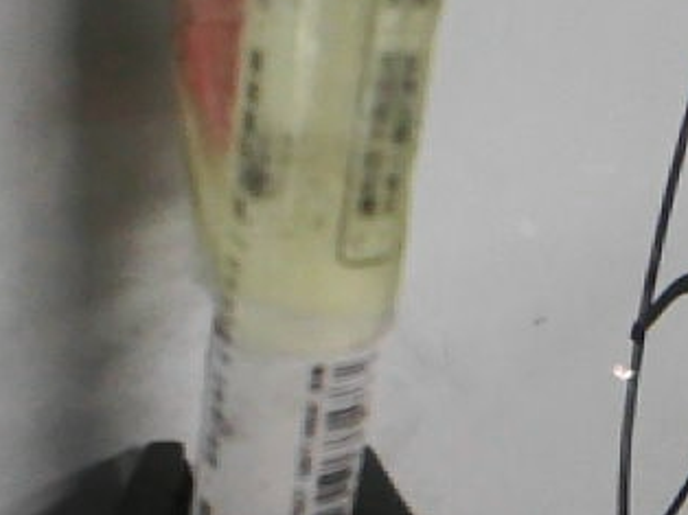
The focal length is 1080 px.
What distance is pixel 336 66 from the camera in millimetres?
81

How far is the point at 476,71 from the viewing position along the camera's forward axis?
0.510 ft

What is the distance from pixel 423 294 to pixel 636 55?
0.180 feet

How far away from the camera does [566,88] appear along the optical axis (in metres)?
0.170

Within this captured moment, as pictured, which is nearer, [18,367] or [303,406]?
[303,406]

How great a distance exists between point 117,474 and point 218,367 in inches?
1.88

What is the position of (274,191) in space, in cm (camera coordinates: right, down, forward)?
(-0.5, -0.5, 8.5)

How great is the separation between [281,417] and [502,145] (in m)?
0.085

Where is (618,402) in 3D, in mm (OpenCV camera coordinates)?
(51, 27, 207)

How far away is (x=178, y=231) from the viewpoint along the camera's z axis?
128 mm

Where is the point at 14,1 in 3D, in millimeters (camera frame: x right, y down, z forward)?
(-33, -26, 106)

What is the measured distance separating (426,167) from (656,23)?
0.053 metres

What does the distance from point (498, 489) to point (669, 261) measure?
54 millimetres

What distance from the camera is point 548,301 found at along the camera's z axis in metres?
0.183

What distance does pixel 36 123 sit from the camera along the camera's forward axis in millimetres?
112

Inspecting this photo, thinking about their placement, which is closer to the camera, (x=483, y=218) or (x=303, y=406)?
(x=303, y=406)

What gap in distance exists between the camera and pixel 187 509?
0.097 metres

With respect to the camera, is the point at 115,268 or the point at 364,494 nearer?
the point at 364,494

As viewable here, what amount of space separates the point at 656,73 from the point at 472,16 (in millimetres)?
47

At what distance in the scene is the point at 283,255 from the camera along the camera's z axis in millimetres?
86

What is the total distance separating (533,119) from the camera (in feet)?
0.547

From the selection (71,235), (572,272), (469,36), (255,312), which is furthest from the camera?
(572,272)

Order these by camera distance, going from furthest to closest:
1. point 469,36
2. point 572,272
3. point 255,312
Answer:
point 572,272
point 469,36
point 255,312
